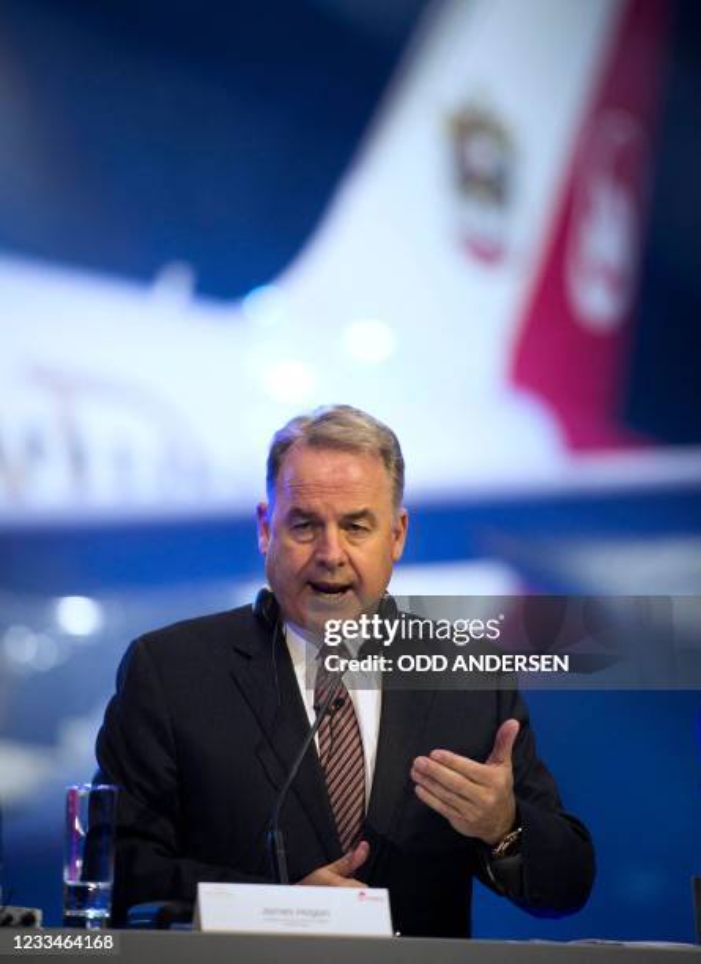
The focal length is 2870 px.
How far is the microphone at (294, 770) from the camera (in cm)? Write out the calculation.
Edge pixels: (319, 706), (279, 883)
Real span parallel to the image plane ≈ 28.5 cm
Apparent span = √((319 − 279)² + (883 − 706)²) = 181 px
Depth = focal length × real span / apparent span = 2870 × 28.5 / 181 = 451.9 cm
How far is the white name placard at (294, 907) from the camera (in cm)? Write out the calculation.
Edge pixels: (195, 907), (390, 913)
Real span parallel to the image plane ≈ 24.2 cm
Apparent span = √((390 − 195)² + (913 − 907)²) = 195 px
Depth = focal length × real span / apparent span = 2870 × 24.2 / 195 = 356.2 cm
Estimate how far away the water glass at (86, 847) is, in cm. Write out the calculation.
Edge pixels: (91, 783), (88, 929)
Real span parallel to the image plane ≈ 21.4 cm
Apparent span = √((91 − 88)² + (929 − 783)²) = 146 px
Depth = focal length × real span / apparent span = 2870 × 21.4 / 146 = 420.7 cm
